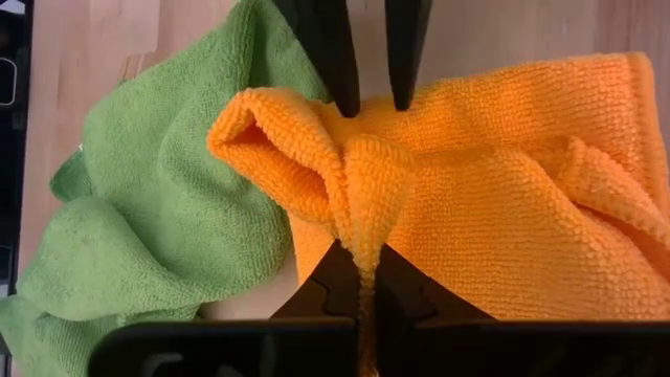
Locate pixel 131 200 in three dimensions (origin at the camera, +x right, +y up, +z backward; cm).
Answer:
(-12.6, -0.6, -20.9)

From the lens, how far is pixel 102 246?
18.4 cm

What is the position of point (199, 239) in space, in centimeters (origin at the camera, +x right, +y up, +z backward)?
(-6.8, -2.5, -17.2)

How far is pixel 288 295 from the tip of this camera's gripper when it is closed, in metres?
0.08

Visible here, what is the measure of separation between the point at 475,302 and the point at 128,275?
0.16 m

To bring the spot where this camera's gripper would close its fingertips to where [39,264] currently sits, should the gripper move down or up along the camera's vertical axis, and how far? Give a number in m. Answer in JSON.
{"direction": "down", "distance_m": 0.027}

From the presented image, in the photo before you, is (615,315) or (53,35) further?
(53,35)

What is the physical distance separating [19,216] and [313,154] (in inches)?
14.74

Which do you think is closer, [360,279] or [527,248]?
[360,279]

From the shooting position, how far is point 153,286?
160 mm

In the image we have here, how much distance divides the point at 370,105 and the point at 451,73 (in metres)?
0.04

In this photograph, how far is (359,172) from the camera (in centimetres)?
8.9

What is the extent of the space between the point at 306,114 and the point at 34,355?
1.106ft

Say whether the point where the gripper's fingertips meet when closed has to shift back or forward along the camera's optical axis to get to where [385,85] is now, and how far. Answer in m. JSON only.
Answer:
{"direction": "forward", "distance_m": 0.047}

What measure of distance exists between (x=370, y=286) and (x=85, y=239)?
0.19 meters

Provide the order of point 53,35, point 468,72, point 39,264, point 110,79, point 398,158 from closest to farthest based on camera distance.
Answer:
1. point 398,158
2. point 468,72
3. point 39,264
4. point 110,79
5. point 53,35

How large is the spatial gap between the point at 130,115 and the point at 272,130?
16.4 cm

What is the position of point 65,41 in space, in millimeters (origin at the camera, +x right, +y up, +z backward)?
(-235, 130, -294)

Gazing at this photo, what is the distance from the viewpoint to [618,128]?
0.10 meters

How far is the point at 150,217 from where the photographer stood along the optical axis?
19.3cm

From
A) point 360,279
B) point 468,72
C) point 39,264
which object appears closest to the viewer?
point 360,279

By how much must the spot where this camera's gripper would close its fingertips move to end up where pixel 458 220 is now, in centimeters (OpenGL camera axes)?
(3.2, 0.8, -0.6)

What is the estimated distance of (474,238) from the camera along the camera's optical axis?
4.38 inches

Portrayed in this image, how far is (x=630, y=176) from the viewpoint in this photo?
0.10 metres

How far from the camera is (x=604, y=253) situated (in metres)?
0.09

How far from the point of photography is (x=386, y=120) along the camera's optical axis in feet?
0.43
